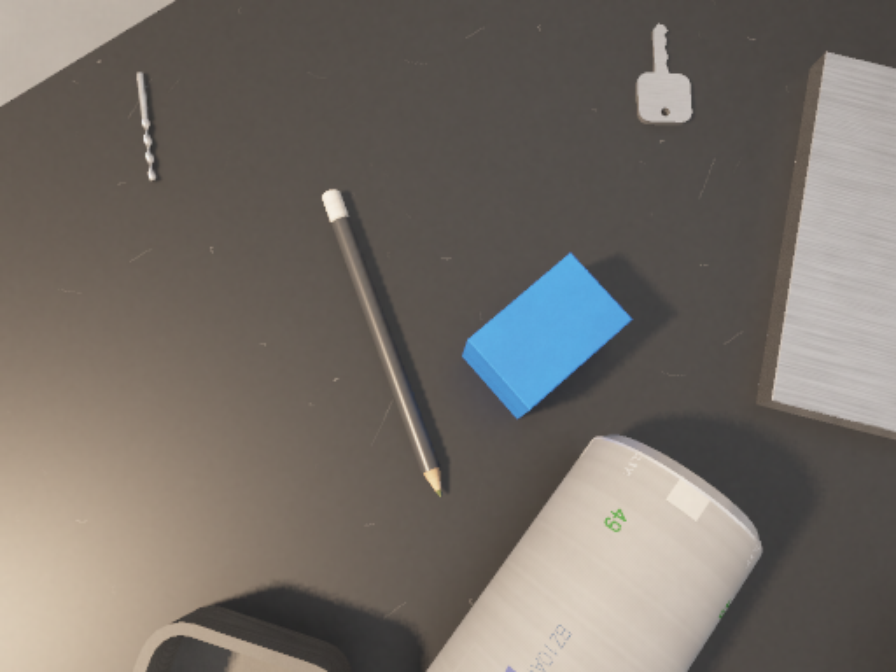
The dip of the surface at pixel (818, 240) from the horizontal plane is 0°.
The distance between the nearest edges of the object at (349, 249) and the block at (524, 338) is 0.023 meters.
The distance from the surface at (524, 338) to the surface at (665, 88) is 0.141 meters.
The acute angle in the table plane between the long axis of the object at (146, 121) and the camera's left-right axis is 79°.
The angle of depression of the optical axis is 78°.
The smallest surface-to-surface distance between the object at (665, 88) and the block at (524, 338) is 0.082 meters.
